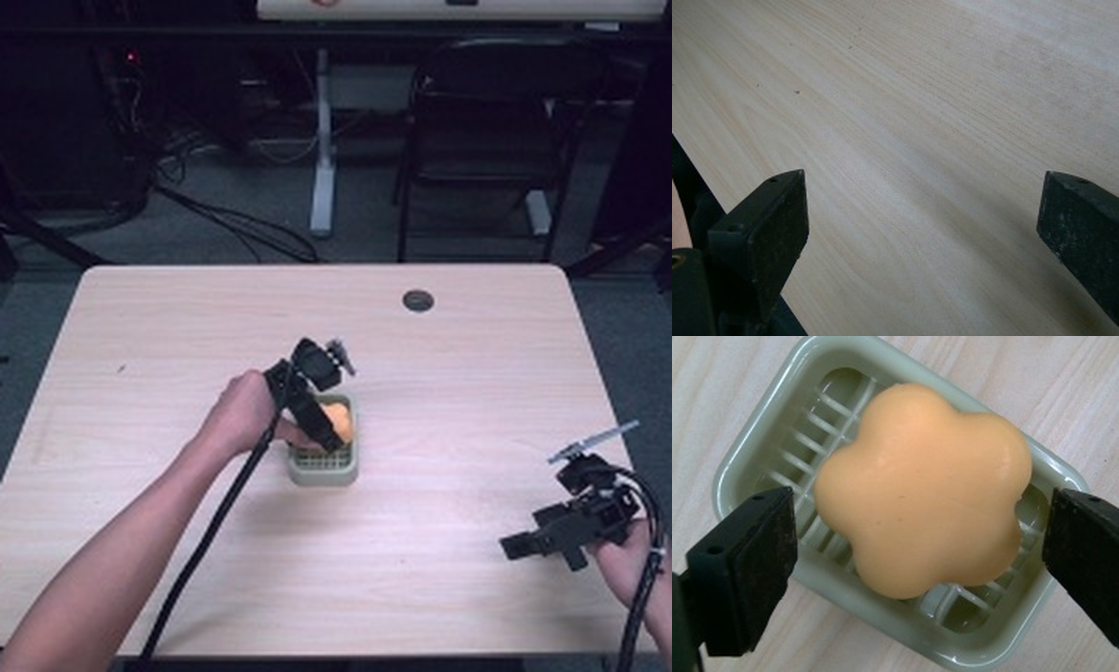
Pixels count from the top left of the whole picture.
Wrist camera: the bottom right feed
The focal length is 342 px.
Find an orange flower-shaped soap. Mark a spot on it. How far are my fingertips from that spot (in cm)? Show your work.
Where the fingertips would meet: pixel (928, 515), depth ≈ 11.2 cm
Orange flower-shaped soap: pixel (921, 487), depth ≈ 8.0 cm
Ahead = object depth - fingertip depth = 8.0 - 11.2 = -3.2 cm
Right of the fingertips ≈ -0.4 cm
Down from the fingertips ≈ -0.7 cm
Distance = √(ahead² + right² + down²) = √((-3.2)² + (-0.4)² + (-0.7)²) = 3.3 cm
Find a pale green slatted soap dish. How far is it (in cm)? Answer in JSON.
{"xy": [754, 453], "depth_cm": 11.4}
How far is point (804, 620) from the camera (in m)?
0.149
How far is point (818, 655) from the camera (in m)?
0.150
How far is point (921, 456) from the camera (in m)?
0.079
